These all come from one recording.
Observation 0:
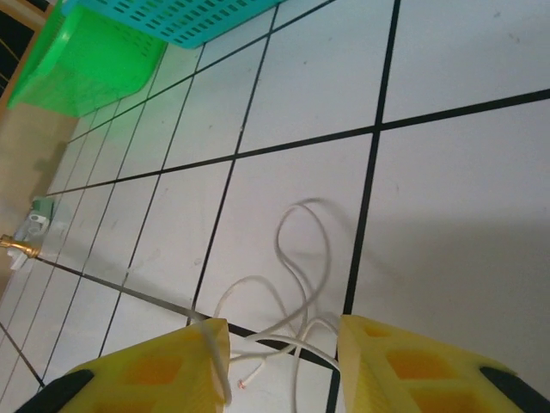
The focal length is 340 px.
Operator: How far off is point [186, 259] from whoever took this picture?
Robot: about 21.8 cm
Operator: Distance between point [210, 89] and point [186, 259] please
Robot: about 14.6 cm
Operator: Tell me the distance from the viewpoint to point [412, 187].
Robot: about 13.0 cm
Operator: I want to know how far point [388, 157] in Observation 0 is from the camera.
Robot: about 14.1 cm
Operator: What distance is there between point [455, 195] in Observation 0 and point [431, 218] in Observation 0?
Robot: about 1.1 cm
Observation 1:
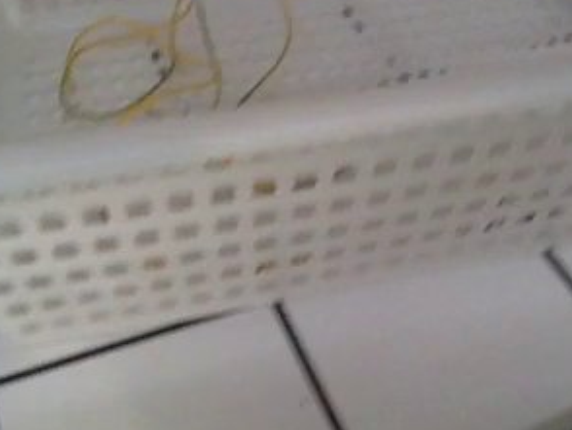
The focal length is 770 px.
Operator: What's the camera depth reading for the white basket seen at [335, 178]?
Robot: about 19.9 cm
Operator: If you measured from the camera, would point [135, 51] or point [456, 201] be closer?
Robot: point [456, 201]
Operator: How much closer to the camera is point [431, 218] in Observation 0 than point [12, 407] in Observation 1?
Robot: 11.9 cm
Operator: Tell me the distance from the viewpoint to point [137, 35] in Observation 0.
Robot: about 37.1 cm
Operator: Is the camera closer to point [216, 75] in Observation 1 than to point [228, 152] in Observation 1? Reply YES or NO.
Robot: NO
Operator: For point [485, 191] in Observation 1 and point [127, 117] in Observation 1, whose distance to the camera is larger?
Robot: point [127, 117] in Observation 1
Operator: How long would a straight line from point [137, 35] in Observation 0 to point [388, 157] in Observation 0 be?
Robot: about 34.8 cm
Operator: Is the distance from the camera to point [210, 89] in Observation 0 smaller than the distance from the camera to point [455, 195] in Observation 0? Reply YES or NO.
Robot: NO
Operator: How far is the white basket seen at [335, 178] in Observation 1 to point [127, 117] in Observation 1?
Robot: about 16.3 cm
